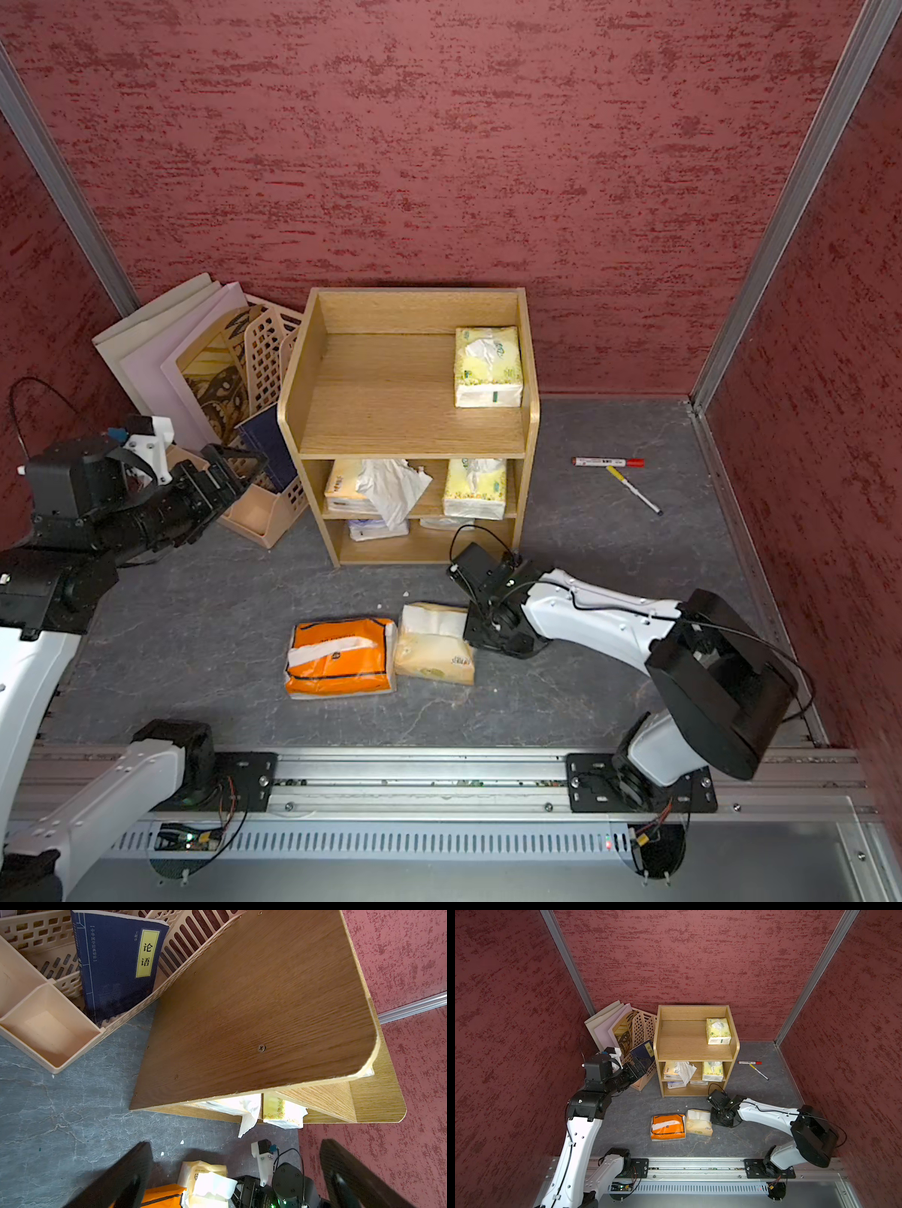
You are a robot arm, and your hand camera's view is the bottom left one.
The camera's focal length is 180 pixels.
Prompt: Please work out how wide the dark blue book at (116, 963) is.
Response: 0.129 m

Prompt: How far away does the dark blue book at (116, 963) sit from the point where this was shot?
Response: 0.293 m

